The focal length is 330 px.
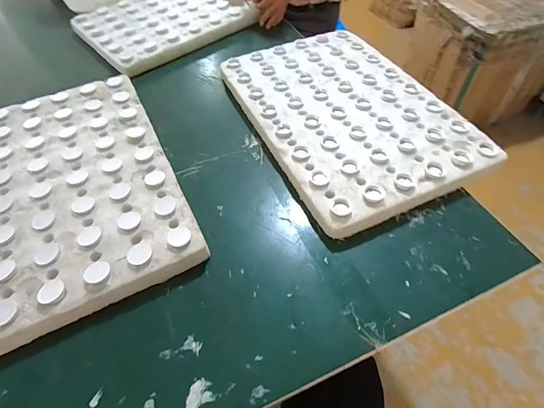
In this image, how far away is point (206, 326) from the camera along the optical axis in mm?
464

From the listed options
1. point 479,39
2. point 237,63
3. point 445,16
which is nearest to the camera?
point 237,63

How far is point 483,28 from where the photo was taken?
1445 millimetres

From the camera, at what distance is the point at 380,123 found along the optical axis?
66.2cm

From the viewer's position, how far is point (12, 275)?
0.482 m

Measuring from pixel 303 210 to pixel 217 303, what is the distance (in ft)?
0.691

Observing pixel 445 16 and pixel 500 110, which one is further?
pixel 500 110

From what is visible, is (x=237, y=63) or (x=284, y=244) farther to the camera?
(x=237, y=63)

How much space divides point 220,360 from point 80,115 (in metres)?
0.600

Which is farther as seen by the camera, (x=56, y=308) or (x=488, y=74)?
(x=488, y=74)

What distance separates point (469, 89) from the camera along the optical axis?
1.586 metres

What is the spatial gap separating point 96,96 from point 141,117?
0.147m

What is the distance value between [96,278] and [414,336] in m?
1.118

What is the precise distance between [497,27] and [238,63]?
1.268 m

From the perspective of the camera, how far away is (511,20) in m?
1.428

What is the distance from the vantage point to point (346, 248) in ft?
1.746

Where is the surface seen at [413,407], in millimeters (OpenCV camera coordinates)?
(440, 633, 1031)

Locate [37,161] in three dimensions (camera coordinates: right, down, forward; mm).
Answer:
(-446, -82, 633)

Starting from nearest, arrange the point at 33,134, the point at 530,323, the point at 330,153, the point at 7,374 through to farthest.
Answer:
1. the point at 7,374
2. the point at 330,153
3. the point at 33,134
4. the point at 530,323

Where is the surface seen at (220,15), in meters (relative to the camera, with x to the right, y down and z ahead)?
(-0.157, -0.577, 1.017)

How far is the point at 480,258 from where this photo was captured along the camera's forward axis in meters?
0.508

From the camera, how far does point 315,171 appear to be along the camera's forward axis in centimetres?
58.9

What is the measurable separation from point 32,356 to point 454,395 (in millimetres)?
1147
